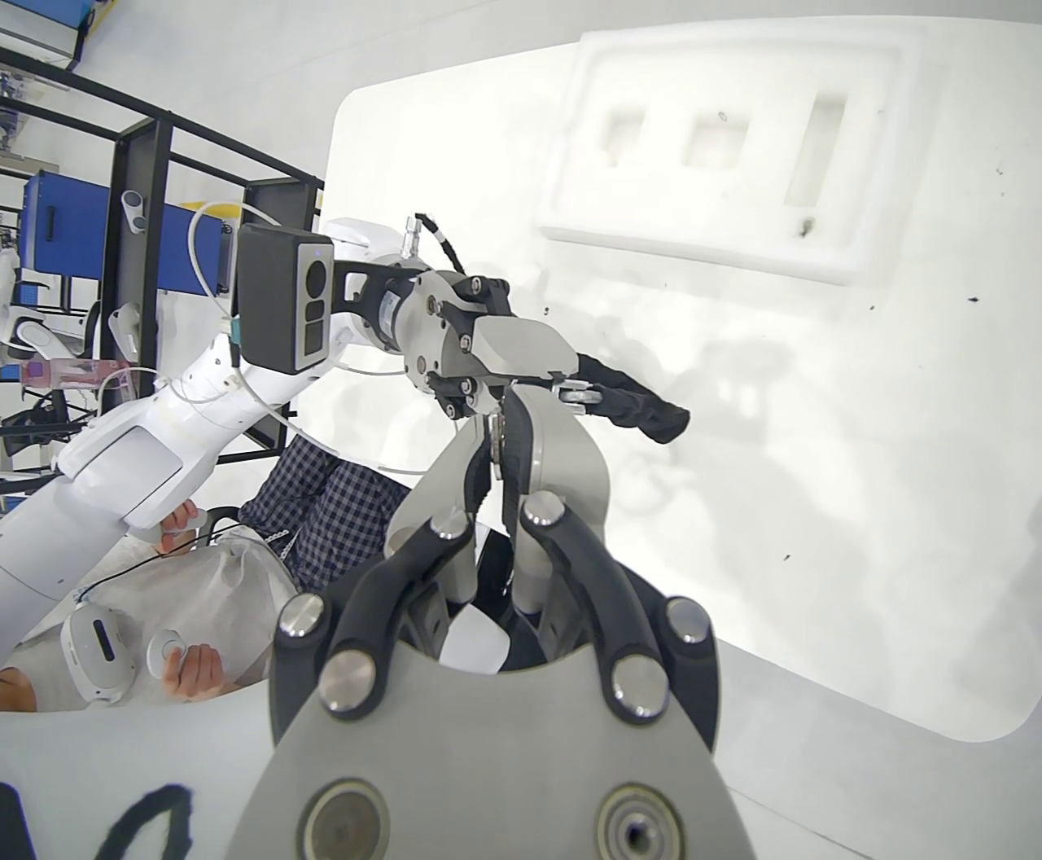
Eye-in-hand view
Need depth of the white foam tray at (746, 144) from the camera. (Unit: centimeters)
32.8 centimeters.
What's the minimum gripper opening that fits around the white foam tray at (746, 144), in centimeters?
21.3 centimeters.
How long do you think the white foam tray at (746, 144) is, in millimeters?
303 millimeters.
